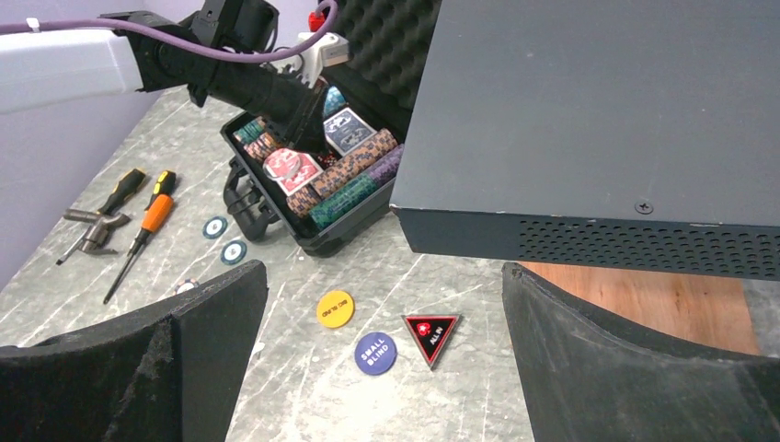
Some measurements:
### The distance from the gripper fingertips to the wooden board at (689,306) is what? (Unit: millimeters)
about 395 mm

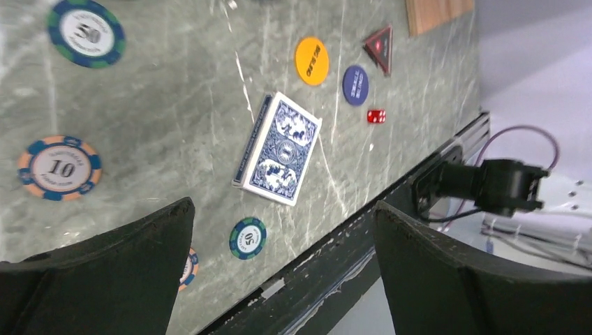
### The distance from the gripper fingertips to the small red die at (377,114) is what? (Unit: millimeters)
about 277 mm

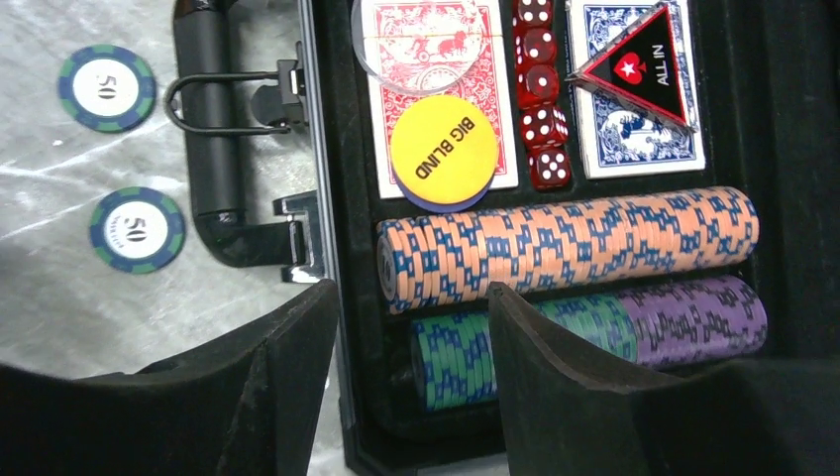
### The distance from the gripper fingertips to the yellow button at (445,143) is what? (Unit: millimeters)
about 71 mm

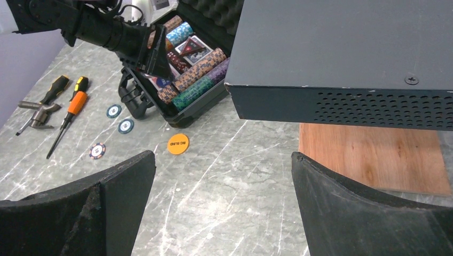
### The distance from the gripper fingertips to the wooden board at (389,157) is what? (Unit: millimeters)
about 356 mm

